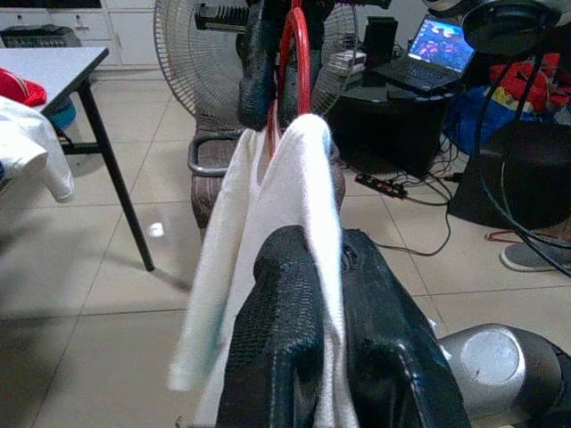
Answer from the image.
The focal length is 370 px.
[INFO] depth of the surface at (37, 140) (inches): 21
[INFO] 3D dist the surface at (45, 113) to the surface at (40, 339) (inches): 28
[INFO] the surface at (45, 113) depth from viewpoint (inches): 24
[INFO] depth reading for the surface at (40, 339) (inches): 40
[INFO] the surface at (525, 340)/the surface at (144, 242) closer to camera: surface at (525, 340)
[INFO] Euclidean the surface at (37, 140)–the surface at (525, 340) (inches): 27
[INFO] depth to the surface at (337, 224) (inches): 3
